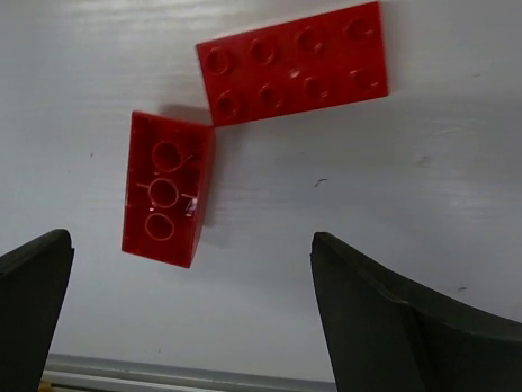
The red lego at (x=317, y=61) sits 15 cm from the camera.
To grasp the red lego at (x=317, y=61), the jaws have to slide right.
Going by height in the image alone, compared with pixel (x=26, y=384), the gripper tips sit higher.
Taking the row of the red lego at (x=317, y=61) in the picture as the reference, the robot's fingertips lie below it.
